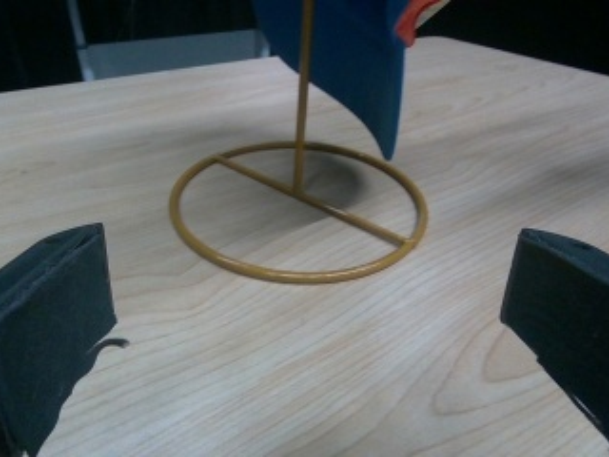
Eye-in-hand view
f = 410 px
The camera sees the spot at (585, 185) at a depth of 0.308 m.
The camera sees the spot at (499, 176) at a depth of 0.311 m.
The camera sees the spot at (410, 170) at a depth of 0.311 m.
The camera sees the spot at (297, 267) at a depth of 0.213 m.
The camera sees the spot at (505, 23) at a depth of 1.417 m.
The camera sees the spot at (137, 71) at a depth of 1.624 m.
